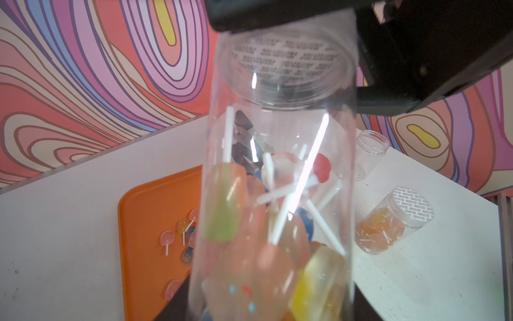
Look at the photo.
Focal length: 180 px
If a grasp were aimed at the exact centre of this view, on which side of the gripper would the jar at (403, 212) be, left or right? right
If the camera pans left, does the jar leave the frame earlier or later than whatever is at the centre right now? earlier
